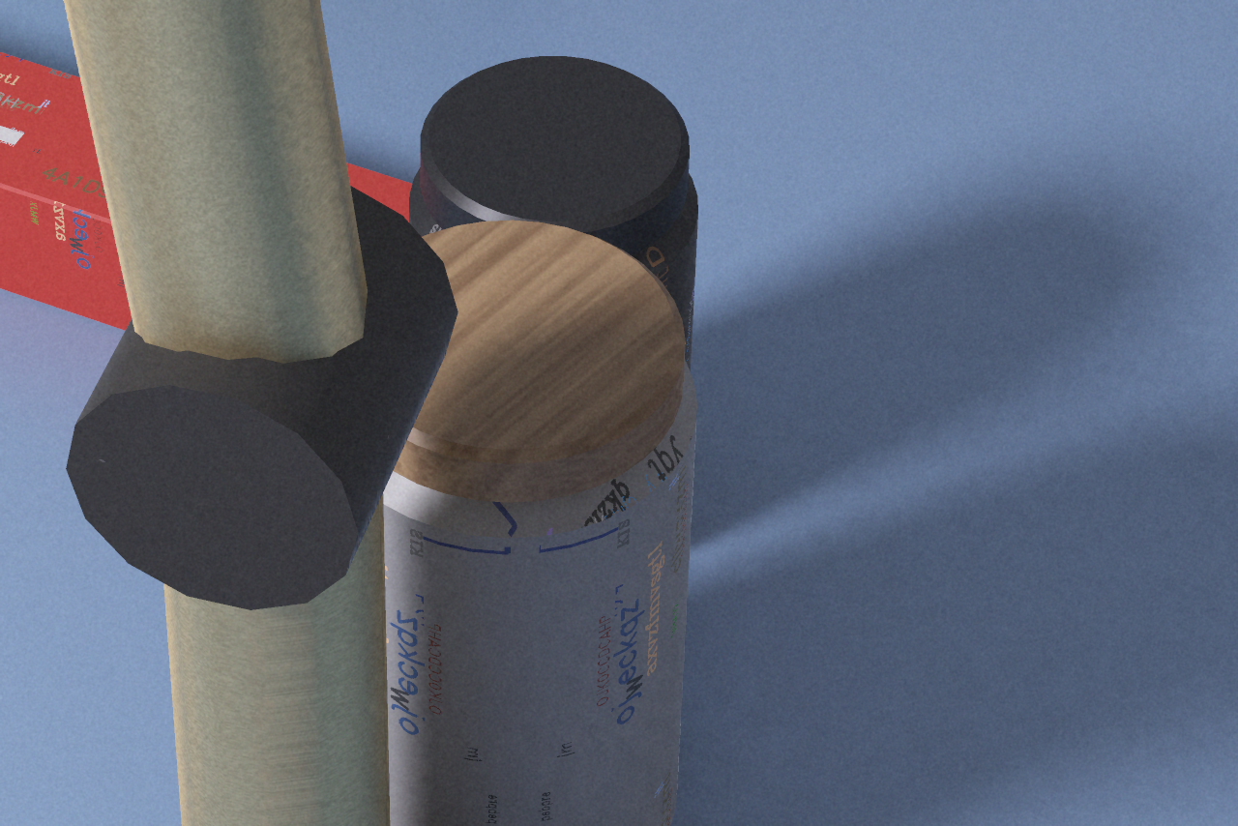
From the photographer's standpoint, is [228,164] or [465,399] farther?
[465,399]

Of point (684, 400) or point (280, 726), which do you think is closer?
point (280, 726)

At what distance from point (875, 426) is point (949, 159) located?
0.343 ft

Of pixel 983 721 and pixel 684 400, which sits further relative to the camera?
pixel 983 721

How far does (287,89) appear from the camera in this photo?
2.336 ft

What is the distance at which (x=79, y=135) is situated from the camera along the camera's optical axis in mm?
1073

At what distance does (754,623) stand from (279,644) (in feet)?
0.771

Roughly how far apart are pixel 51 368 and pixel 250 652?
0.284 metres

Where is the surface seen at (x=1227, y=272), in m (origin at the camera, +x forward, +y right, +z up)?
(1.102, 0.158, 0.037)

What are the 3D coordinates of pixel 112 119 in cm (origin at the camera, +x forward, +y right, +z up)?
(71.5, -8.5, 4.9)

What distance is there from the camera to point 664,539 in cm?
87.6

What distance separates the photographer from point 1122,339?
1.083 meters

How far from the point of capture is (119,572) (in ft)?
3.335

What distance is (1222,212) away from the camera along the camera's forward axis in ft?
3.670

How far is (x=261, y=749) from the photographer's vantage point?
0.816 meters

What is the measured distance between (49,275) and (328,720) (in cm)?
28.9

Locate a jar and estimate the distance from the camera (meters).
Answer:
[542, 543], 0.852 meters

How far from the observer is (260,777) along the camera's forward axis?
2.698 feet
